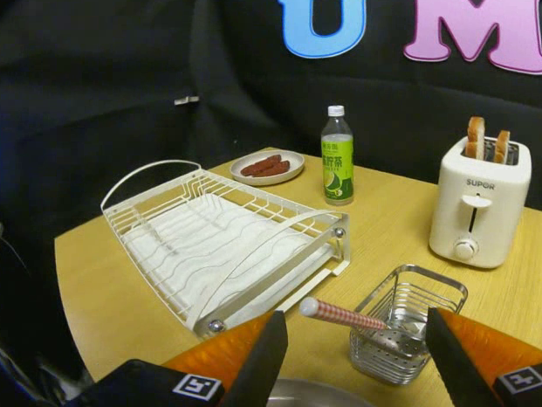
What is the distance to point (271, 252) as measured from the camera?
422mm

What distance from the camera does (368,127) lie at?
68.0 cm

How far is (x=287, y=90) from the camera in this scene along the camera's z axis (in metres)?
0.806

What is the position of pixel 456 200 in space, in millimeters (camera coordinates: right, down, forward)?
(223, -4, 296)

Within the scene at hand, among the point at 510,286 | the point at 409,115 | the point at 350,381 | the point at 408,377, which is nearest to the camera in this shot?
the point at 408,377

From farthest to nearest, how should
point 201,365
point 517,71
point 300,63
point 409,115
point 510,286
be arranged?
point 300,63 > point 409,115 > point 517,71 > point 510,286 > point 201,365

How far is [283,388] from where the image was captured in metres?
0.214

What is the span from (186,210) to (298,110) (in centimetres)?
47.5

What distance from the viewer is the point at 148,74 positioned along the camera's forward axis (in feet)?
2.988

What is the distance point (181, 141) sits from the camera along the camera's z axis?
110.2 cm

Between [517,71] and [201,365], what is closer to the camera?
[201,365]

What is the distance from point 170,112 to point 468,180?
105.3cm

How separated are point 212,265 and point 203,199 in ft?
0.785

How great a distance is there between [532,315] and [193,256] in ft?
1.598

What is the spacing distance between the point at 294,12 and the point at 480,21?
515 millimetres

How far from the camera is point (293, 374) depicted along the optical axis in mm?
240

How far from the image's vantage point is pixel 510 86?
0.392 m

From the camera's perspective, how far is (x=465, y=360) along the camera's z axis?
74mm

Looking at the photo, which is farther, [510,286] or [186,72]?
[186,72]

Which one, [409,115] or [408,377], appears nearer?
[408,377]

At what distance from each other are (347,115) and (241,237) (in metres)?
0.477

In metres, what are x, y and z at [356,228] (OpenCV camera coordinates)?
(0.142, 0.048, 0.462)

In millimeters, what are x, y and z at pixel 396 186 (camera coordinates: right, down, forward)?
(276, -44, 589)
